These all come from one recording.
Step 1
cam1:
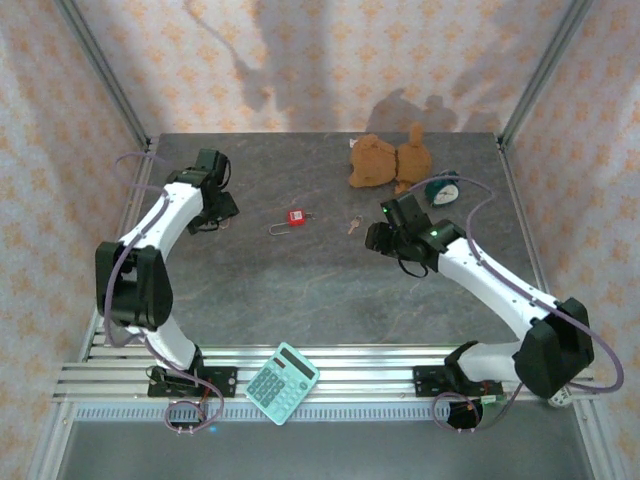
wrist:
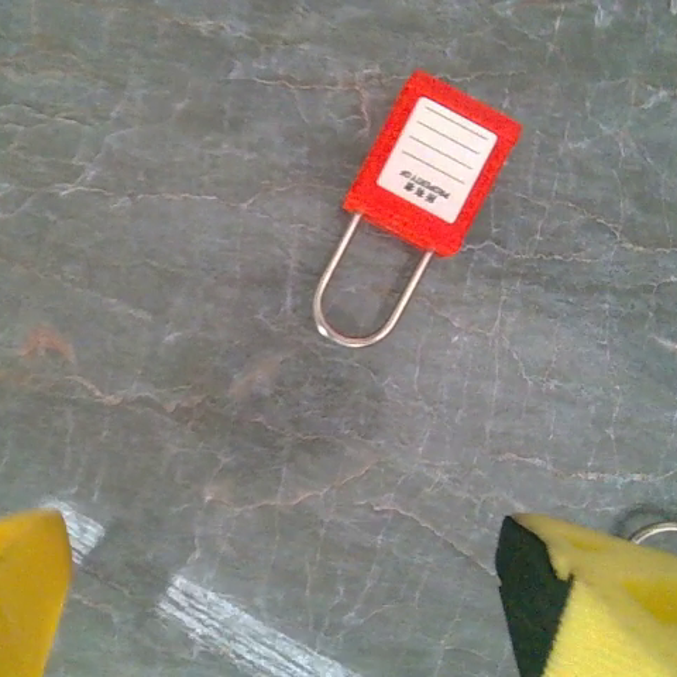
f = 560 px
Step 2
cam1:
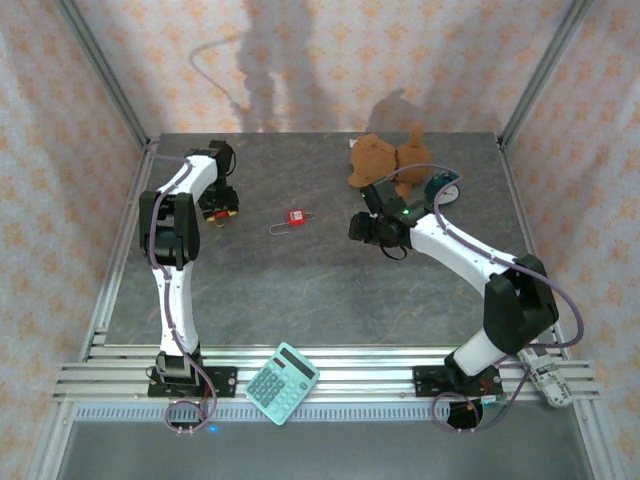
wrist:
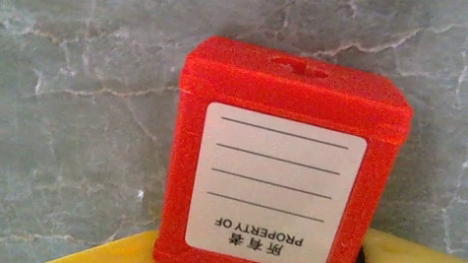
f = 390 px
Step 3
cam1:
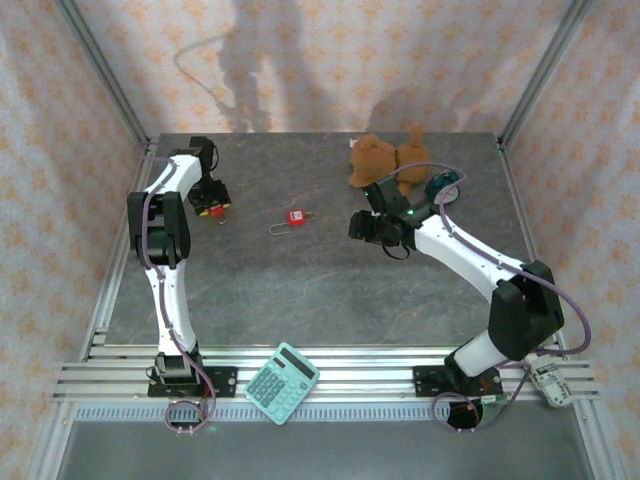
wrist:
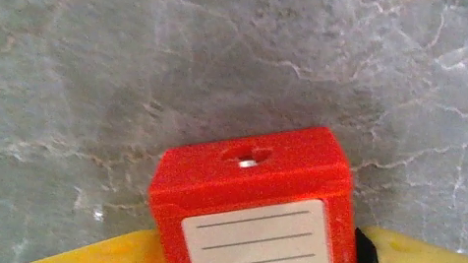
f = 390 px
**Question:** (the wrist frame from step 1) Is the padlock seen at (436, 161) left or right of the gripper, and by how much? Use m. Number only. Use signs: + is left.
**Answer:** -0.047

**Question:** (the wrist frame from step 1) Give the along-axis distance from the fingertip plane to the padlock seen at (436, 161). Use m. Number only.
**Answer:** 0.108

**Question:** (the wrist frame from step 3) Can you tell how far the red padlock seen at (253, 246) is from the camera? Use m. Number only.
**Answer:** 0.076

